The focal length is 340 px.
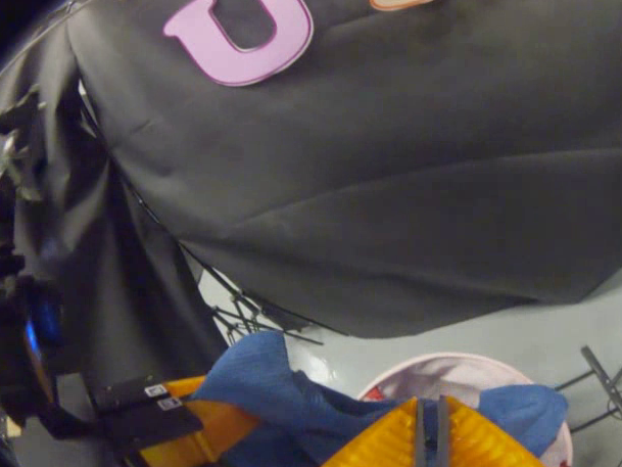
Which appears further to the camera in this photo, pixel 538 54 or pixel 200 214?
pixel 200 214

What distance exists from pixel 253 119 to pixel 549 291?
85.3cm

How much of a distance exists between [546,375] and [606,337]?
0.245 m

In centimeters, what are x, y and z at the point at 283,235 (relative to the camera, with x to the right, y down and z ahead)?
(-6.0, 0.4, 70.1)

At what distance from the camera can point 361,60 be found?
458mm

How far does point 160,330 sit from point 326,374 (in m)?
0.561

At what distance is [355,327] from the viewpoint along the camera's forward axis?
93.4 cm

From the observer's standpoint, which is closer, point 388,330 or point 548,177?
point 548,177

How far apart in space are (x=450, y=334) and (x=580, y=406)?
481mm

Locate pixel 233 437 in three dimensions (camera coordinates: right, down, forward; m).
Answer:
(-0.055, 0.121, 0.146)

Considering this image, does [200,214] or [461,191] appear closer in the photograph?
[461,191]

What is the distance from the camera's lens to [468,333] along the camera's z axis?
85.9 cm

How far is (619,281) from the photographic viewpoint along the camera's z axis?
0.697m

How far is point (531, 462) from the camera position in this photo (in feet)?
0.202

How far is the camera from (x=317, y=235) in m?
0.681

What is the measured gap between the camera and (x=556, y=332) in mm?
714

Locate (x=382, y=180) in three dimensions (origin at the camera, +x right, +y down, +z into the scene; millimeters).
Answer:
(124, -110, 573)

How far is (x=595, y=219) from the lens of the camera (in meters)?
0.486

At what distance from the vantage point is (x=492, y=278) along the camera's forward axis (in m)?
0.672

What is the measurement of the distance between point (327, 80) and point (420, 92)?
0.506 feet

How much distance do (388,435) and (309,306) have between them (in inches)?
31.26

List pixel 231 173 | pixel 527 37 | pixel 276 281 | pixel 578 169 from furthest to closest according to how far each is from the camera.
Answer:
1. pixel 276 281
2. pixel 231 173
3. pixel 578 169
4. pixel 527 37

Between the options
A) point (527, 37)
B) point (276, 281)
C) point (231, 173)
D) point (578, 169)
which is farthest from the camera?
point (276, 281)
